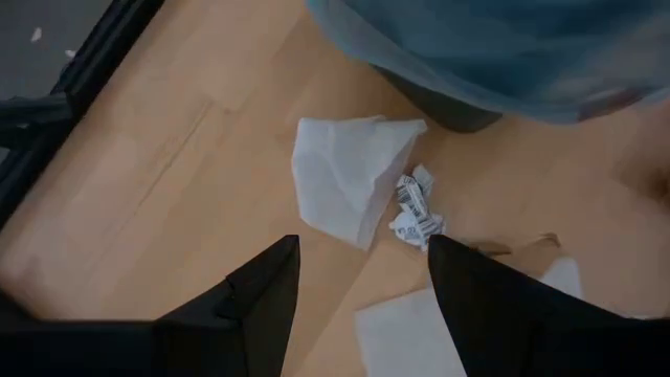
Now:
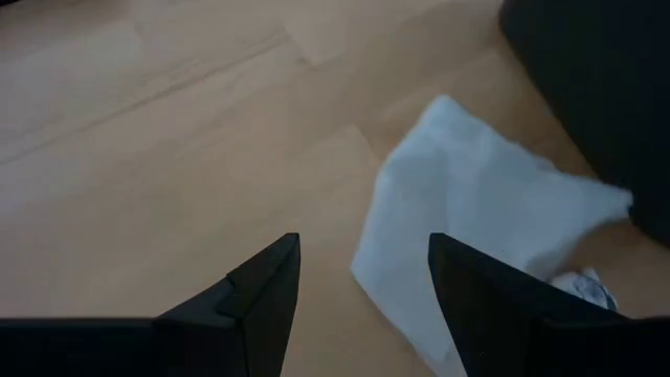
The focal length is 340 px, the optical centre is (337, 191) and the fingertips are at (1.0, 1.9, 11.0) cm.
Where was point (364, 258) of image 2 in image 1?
[305, 209]
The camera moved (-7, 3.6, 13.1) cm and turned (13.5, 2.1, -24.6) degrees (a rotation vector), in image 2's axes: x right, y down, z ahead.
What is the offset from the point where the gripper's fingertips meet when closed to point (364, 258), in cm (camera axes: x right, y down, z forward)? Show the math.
Same point in image 1: (305, 209)
Lens distortion: small
Corrected for the turn = (305, 209) rotated by (-13.5, -2.1, 24.6) degrees = (269, 271)
Shift in x = 269 - 364 = -95 px
Pixels from centre = 269 - 337 = -68 px
Depth = (focal length * move right - pixels from centre * move ahead) / shift = (340 * (-7) - (-68) * 13.1) / (-95) = (-2380 - (-890.8)) / (-95) = -1489.2 / (-95) = 15.7 cm
Right of the camera = (x - centre x) * depth / focal length = (364 - 337) * 15.7 / 340 = 1.2 cm
Down from the camera = (y - centre y) * depth / focal length = (258 - 191) * 15.7 / 340 = 3.1 cm
Offset = (right, down, depth) - fingertips = (1.2, 3.1, 15.7) - (1.0, 1.9, 11.0) = (0.2, 1.2, 4.7) cm
Between the fingers? no
